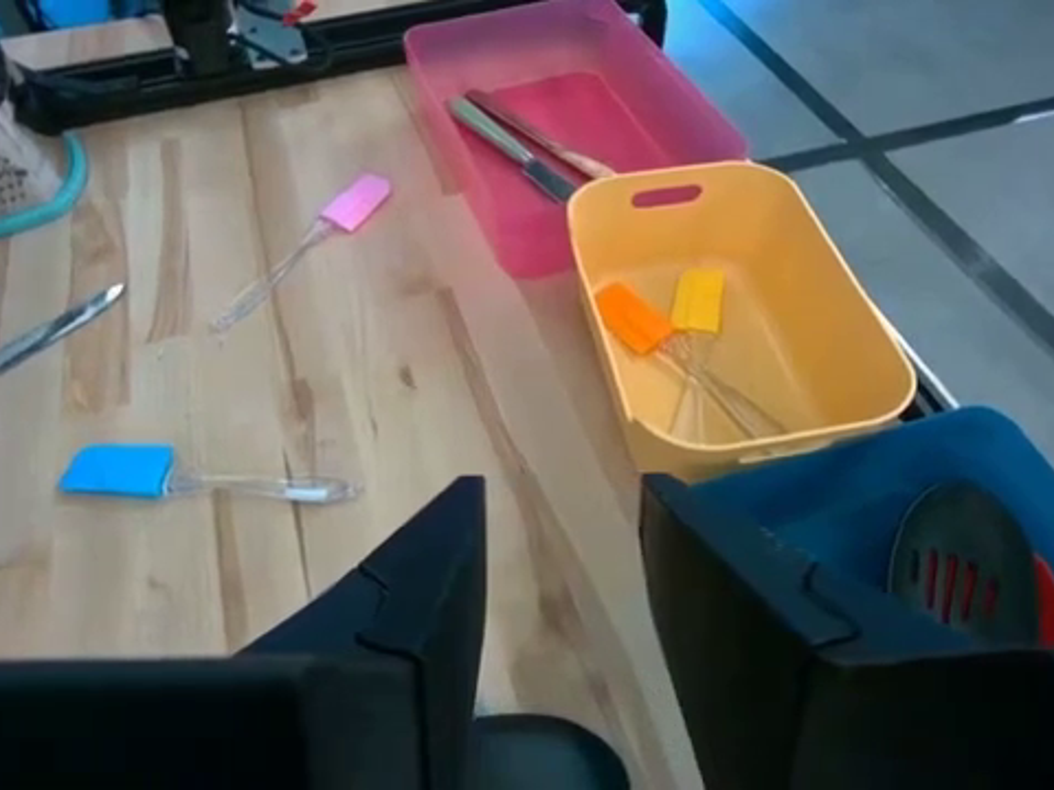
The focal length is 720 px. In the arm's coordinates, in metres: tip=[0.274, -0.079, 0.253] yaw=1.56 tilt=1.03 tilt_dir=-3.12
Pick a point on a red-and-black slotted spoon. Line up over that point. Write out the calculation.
Red-and-black slotted spoon: at (971, 576)
Spot straight below the gripper: below the picture
Offset right in the picture ≈ 0.200 m
Offset up in the picture ≈ 0.090 m
Picture right, in the arm's axes = (cos(yaw), sin(yaw)) = (cos(1.56), sin(1.56)) = (0.011, 1.000)
Picture up, in the arm's axes = (-sin(yaw), cos(yaw)) = (-1.000, 0.011)
Move = offset right · picture right + offset up · picture up = 0.200 · (0.011, 1.000) + 0.090 · (-1.000, 0.011) = (-0.088, 0.201) m
New position = tip + move = (0.274, -0.079) + (-0.088, 0.201) = (0.186, 0.122) m
Distance to move = √((-0.088)² + 0.201²) = 0.219 m
Lined up to begin with (within 0.02 m)? 0.219 ≥ 0.02, so no
